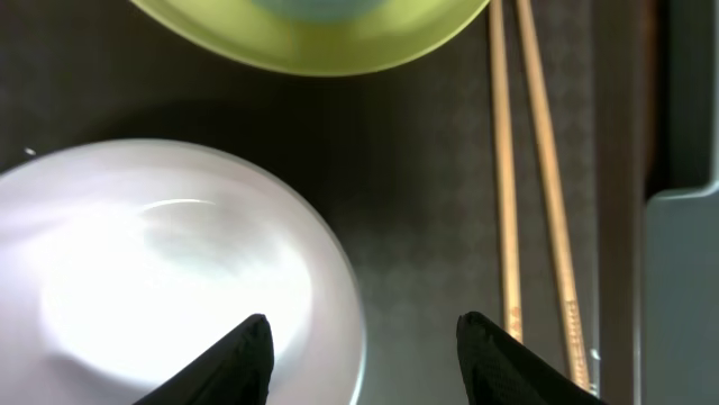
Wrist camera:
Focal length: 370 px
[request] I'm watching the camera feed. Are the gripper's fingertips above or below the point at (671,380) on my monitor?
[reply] above
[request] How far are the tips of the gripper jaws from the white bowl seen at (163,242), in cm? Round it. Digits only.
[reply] 9
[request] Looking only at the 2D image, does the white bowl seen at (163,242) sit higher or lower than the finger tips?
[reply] higher
